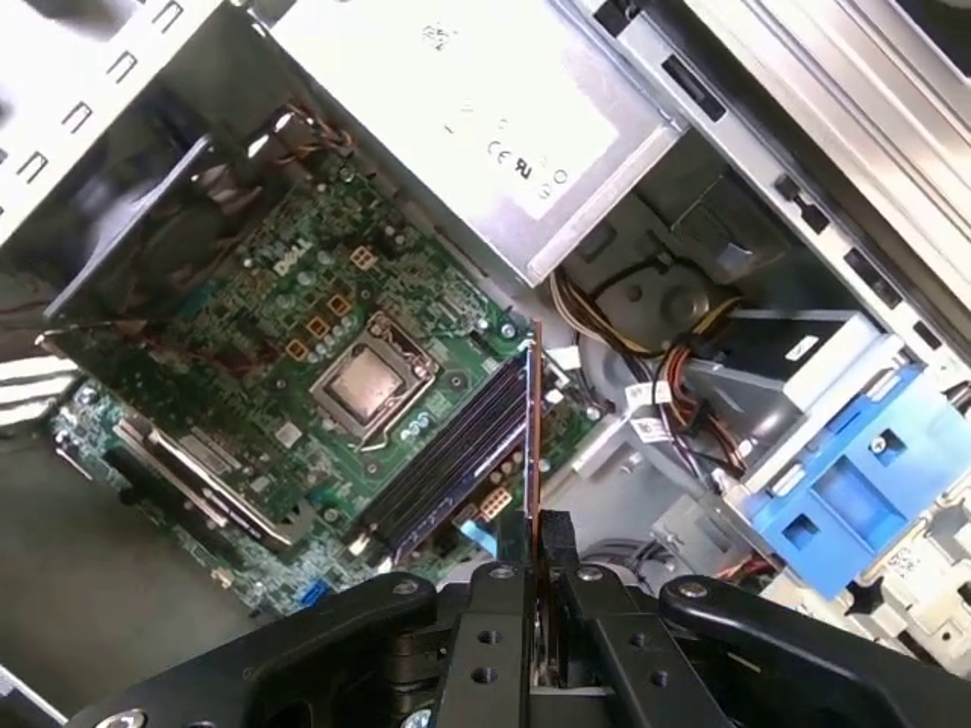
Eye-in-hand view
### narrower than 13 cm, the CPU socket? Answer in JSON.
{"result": true}

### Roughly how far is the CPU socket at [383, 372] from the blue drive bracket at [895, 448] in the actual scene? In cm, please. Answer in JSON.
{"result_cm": 26}

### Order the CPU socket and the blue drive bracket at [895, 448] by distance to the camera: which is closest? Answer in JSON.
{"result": "blue drive bracket"}

